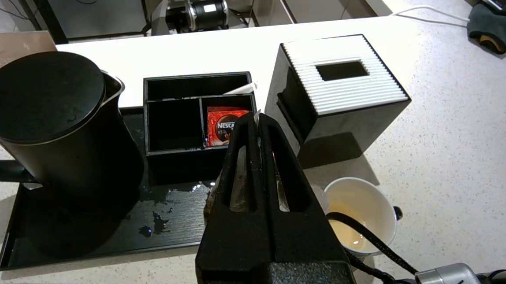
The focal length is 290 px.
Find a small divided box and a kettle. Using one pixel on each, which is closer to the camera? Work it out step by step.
Small divided box: pixel (179, 96), depth ≈ 45.5 cm
Kettle: pixel (42, 106), depth ≈ 27.1 cm
Comparison: 27.1 < 45.5
Closer: kettle
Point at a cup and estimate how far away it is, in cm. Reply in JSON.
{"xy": [355, 199], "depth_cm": 36.6}
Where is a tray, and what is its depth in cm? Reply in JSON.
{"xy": [155, 223], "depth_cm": 39.6}
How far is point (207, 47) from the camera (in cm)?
59.6
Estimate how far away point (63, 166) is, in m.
0.30
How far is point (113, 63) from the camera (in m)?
0.55
